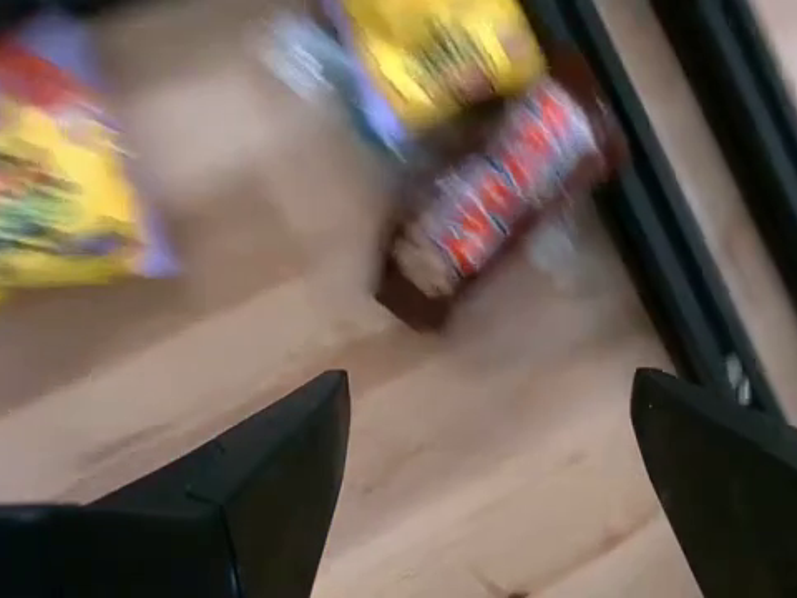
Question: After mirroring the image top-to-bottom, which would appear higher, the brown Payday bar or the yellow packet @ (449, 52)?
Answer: the brown Payday bar

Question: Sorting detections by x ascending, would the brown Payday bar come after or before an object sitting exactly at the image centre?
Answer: after

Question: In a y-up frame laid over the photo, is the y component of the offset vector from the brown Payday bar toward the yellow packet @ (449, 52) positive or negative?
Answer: positive

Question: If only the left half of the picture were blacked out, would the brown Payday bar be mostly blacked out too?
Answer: no

